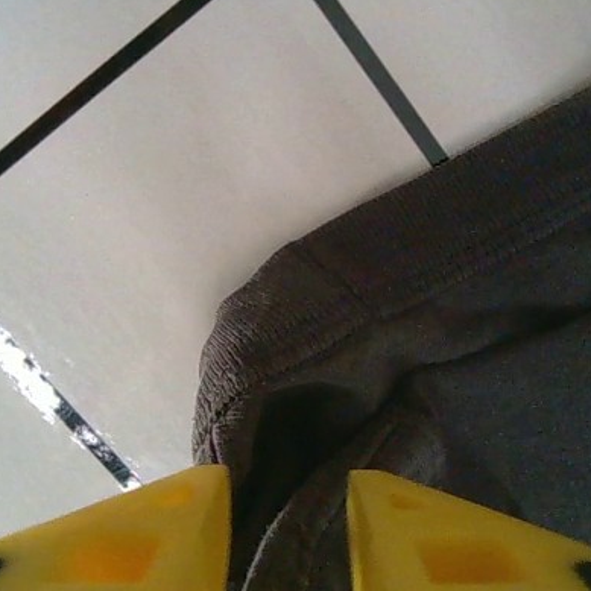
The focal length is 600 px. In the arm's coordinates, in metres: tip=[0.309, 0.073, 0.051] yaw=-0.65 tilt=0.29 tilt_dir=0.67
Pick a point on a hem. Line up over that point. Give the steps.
Hem: pixel (254, 351)
Where the gripper would land: (278, 431)
Offset right in the picture: about -0.005 m
Offset up in the picture: about 0.016 m
Picture right, in the arm's axes = (cos(yaw), sin(yaw)) = (cos(-0.65), sin(-0.65)) = (0.796, -0.605)
Picture up, in the arm's axes = (-sin(yaw), cos(yaw)) = (0.605, 0.796)
Move = offset right * picture right + offset up * picture up = -0.005 * (0.796, -0.605) + 0.016 * (0.605, 0.796) = (0.006, 0.016) m
New position = tip + move = (0.309, 0.073) + (0.006, 0.016) = (0.315, 0.089) m
Distance to move = sqrt(0.006^2 + 0.016^2) = 0.017 m
Already lined up (within 0.02 m)? 0.017 < 0.02, so yes
